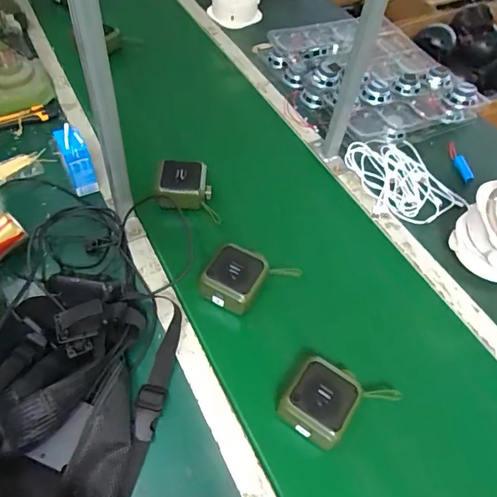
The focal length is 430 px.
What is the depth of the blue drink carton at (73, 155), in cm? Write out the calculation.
Edge pixels: (63, 123), (90, 194)
Physical size ≈ 13.8 cm
Apparent size = √((90 − 63)² + (194 − 123)²) = 76 px
Depth = focal length × physical size ÷ apparent size = 430 × 13.8 ÷ 76 = 78.1 cm
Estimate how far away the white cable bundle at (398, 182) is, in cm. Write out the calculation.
Edge pixels: (354, 141), (431, 222)
Physical size ≈ 22.6 cm
Apparent size = √((431 − 354)² + (222 − 141)²) = 112 px
Depth = focal length × physical size ÷ apparent size = 430 × 22.6 ÷ 112 = 86.8 cm
